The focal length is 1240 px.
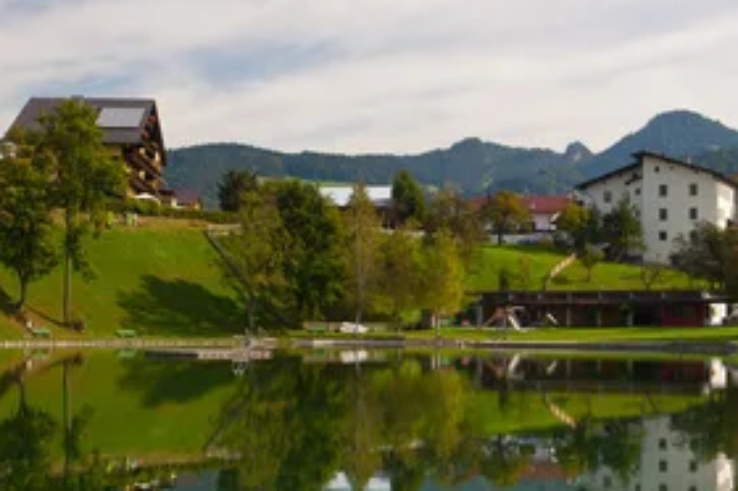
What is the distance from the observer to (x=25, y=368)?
56653 mm

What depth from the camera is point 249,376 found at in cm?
5128

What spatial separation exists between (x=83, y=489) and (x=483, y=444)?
31.2 ft

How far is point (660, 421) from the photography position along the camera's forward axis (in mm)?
30998

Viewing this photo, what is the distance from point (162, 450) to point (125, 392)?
1677cm

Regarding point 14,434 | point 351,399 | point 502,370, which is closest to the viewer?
point 14,434

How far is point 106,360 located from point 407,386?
82.5 feet

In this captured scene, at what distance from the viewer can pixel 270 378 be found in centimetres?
4912

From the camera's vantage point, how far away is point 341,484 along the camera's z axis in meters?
20.4

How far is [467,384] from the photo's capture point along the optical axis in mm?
46817

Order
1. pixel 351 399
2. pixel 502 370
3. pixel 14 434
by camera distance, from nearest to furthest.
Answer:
pixel 14 434, pixel 351 399, pixel 502 370

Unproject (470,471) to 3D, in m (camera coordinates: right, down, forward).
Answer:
(1.81, 4.04, 22.01)

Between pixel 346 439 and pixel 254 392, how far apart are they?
51.4ft

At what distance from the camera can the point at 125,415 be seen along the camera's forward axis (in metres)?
32.9

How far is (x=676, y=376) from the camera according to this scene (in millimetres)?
51243

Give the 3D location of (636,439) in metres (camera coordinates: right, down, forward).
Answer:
(5.87, 4.25, 26.74)

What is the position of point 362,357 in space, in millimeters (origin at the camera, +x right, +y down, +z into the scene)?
(-345, 6261, 69326)

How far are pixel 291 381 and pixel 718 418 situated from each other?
796 inches

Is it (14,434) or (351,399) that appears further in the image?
(351,399)

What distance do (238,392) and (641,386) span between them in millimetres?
14839

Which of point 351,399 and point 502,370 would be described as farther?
point 502,370

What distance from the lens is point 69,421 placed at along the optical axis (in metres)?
31.2
